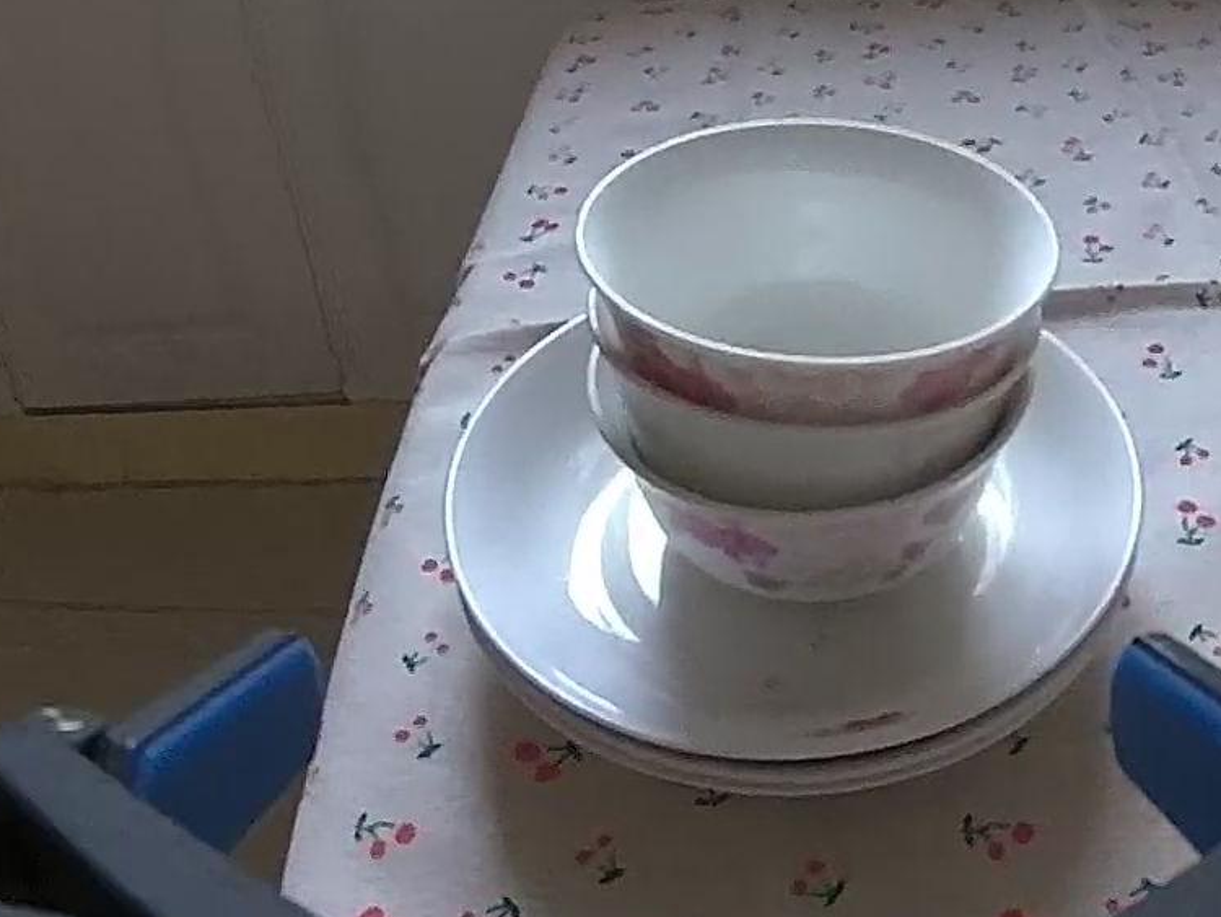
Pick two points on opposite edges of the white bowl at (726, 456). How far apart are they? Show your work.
Physical span: about 8.8 cm
Edges: (600, 427), (985, 439)
Apparent span = sqrt((985 - 600)^2 + (439 - 427)^2) = 385 px
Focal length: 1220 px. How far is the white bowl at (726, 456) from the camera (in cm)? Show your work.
Distance from the camera = focal length * physical span / apparent span = 1220 * 8.8 / 385 = 27.9 cm
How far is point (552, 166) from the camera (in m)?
0.54
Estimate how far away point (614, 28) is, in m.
0.65
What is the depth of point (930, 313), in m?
0.31
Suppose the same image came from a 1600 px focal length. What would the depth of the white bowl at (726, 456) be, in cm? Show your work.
Distance from the camera = focal length * physical span / apparent span = 1600 * 8.8 / 385 = 36.6 cm
